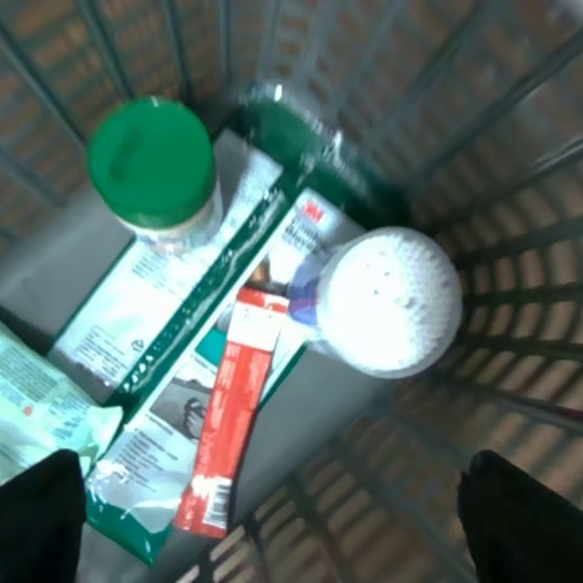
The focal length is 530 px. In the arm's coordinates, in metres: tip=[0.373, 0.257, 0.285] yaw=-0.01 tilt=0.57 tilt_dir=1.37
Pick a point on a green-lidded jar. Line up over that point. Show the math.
Green-lidded jar: at (151, 154)
Spot straight below the gripper: (223, 383)
Gap right in the picture ≈ -0.042 m
Gap up in the picture ≈ 0.123 m
Picture right, in the arm's axes = (cos(yaw), sin(yaw)) = (cos(-0.01), sin(-0.01)) = (1.000, -0.010)
Picture up, in the arm's axes = (-sin(yaw), cos(yaw)) = (0.010, 1.000)
Move = gap right · picture right + gap up · picture up = -0.042 · (1.000, -0.010) + 0.123 · (0.010, 1.000) = (-0.041, 0.123) m
Target = tip + move = (0.373, 0.257) + (-0.041, 0.123) = (0.332, 0.380) m
Distance to move = √((-0.041)² + 0.123²) = 0.130 m
Lined up to begin with (within 0.02 m)? 0.130 ≥ 0.02, so no
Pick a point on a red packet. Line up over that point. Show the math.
Red packet: at (259, 313)
Spot straight below the gripper: (223, 383)
Gap right in the picture ≈ 0.024 m
Gap up in the picture ≈ 0.045 m
Picture right, in the arm's axes = (cos(yaw), sin(yaw)) = (cos(-0.01), sin(-0.01)) = (1.000, -0.010)
Picture up, in the arm's axes = (-sin(yaw), cos(yaw)) = (0.010, 1.000)
Move = gap right · picture right + gap up · picture up = 0.024 · (1.000, -0.010) + 0.045 · (0.010, 1.000) = (0.024, 0.045) m
Target = tip + move = (0.373, 0.257) + (0.024, 0.045) = (0.397, 0.302) m
Distance to move = √(0.024² + 0.045²) = 0.051 m
Lined up to begin with (within 0.02 m)? 0.051 ≥ 0.02, so no
